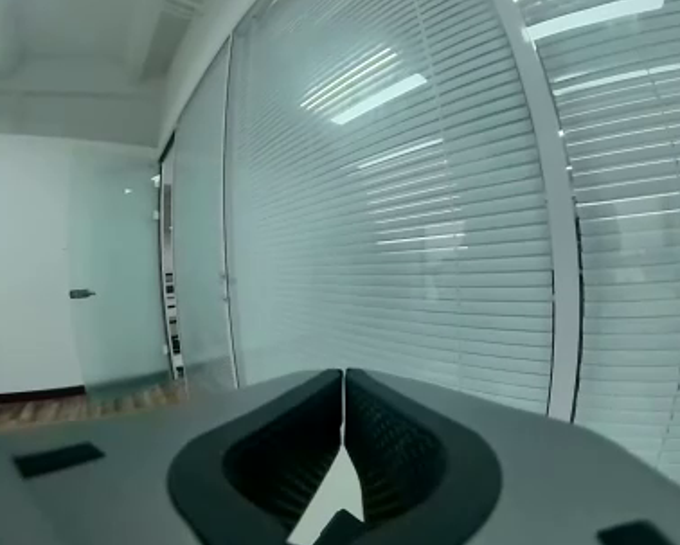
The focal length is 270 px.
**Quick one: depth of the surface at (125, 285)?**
~92.9 in

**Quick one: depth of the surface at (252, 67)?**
~34.1 in

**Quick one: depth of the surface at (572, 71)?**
~9.3 in

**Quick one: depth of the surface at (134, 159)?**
~92.3 in

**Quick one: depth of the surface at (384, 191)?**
~20.0 in

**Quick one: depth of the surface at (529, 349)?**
~13.7 in

